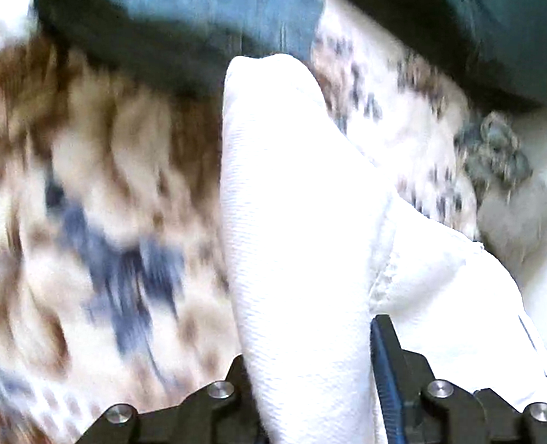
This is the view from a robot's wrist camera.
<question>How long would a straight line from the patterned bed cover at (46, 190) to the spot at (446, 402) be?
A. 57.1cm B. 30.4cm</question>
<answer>B</answer>
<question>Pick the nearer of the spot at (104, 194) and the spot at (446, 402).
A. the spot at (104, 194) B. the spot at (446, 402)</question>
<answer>B</answer>
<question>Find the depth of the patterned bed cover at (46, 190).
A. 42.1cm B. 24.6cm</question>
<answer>B</answer>
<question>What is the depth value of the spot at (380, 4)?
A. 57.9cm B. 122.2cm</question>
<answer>A</answer>
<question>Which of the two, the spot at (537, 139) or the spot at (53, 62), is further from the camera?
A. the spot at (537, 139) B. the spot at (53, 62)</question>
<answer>A</answer>
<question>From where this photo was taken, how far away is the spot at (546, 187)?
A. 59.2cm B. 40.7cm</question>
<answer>A</answer>
